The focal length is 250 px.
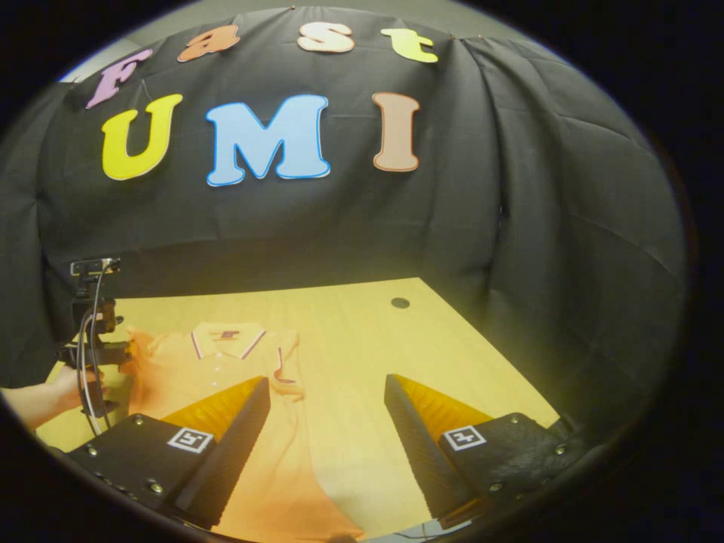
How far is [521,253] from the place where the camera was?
66.8cm

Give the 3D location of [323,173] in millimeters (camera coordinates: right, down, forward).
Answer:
(-99, -316, 626)

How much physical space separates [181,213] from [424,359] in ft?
2.518

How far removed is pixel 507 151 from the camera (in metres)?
0.641

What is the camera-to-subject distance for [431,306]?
2.179ft

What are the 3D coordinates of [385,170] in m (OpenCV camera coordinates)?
(0.078, -0.339, 0.665)

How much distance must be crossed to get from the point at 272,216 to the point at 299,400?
0.536 m

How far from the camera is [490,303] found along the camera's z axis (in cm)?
77.7

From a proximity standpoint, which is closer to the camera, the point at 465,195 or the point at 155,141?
the point at 155,141

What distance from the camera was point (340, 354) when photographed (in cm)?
47.0

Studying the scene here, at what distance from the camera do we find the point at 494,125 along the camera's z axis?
2.051ft

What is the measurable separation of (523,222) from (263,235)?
0.821 metres

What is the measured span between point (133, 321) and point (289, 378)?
51.6cm

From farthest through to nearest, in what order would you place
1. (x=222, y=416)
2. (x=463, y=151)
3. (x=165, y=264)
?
(x=463, y=151)
(x=165, y=264)
(x=222, y=416)

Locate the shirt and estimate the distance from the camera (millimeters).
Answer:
(265, 445), 247 millimeters

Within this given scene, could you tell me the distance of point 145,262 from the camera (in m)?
0.538

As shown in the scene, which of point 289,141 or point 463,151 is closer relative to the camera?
point 289,141

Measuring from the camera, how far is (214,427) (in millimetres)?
69
